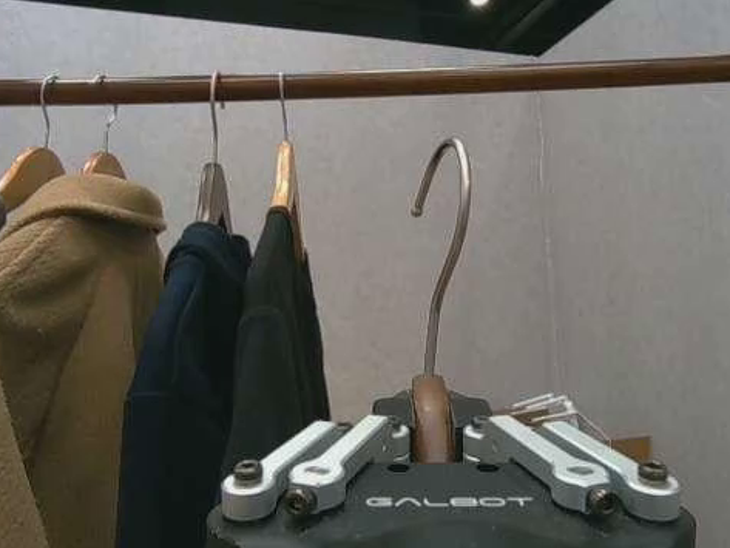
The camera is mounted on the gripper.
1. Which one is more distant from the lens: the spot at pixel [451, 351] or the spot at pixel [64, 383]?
The spot at pixel [451, 351].
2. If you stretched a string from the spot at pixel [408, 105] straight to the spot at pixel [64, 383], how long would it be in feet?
6.4 feet.
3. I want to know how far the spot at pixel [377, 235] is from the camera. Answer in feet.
7.2 feet.
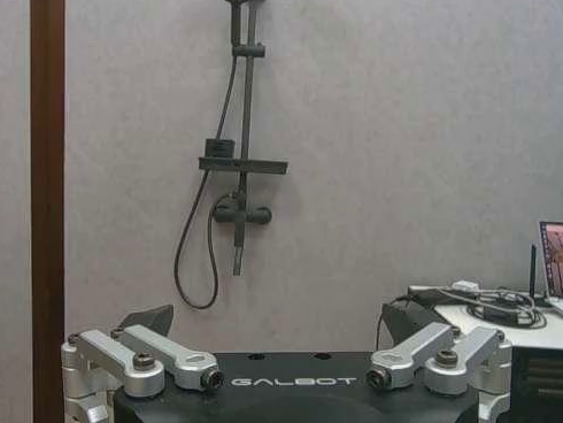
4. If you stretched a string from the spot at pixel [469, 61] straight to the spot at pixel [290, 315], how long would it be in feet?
3.4 feet.
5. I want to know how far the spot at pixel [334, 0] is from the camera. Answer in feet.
4.9 feet.
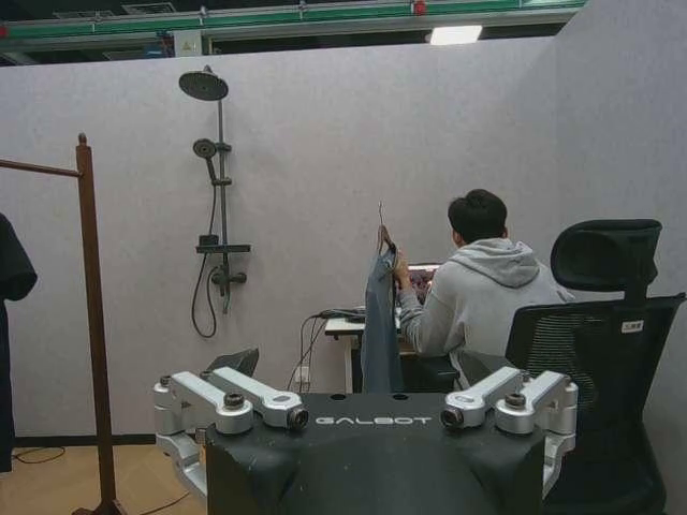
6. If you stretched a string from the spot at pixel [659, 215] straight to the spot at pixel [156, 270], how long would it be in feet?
7.8 feet.
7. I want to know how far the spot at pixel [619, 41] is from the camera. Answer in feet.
5.7 feet.
